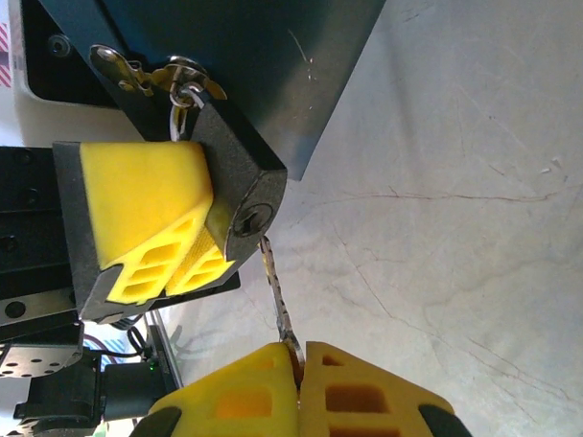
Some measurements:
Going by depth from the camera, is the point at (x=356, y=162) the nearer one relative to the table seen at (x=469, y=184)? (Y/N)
N
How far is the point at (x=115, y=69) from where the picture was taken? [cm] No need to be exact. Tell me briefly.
The depth of the point at (x=115, y=69) is 10cm.
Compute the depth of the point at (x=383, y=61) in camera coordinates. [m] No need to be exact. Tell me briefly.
The depth of the point at (x=383, y=61) is 0.18m.
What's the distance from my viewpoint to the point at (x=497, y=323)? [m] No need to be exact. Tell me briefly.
From the viewpoint of this photo, the point at (x=497, y=323) is 0.12m away.
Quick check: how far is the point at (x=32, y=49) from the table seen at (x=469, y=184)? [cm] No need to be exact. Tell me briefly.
The estimated distance from the table seen at (x=469, y=184) to the point at (x=32, y=49) is 16cm.
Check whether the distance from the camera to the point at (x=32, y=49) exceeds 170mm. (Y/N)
N
